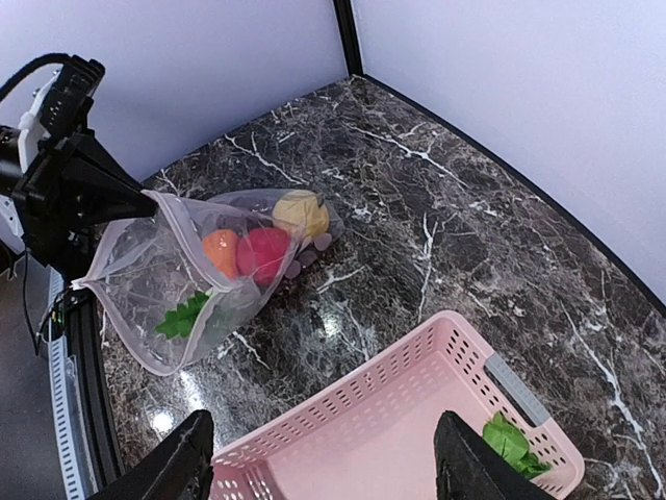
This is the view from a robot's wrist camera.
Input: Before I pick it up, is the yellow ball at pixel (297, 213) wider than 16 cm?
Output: No.
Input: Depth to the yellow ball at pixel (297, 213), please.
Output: 46.5 cm.
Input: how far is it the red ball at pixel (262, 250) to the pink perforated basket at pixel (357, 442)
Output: 24.6 cm.
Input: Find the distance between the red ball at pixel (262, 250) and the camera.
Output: 42.7 cm.
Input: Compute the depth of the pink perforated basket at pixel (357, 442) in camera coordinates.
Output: 33.7 cm.
